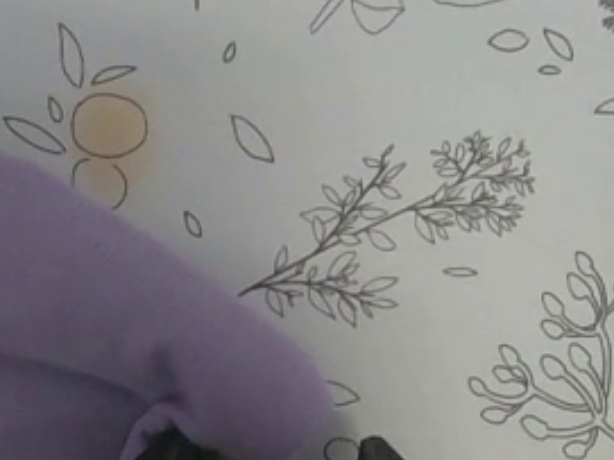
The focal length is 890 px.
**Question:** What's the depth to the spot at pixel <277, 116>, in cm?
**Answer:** About 15.5 cm from the camera.

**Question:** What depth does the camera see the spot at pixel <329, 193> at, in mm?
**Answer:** Looks like 156 mm.

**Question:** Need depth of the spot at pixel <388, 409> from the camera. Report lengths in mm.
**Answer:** Close to 155 mm.

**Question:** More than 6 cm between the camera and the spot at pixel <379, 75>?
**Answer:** yes

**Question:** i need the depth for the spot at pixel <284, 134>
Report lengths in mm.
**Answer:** Somewhere near 155 mm.

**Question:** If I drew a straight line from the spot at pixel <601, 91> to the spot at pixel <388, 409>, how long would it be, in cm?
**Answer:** Straight line: 6.6 cm.

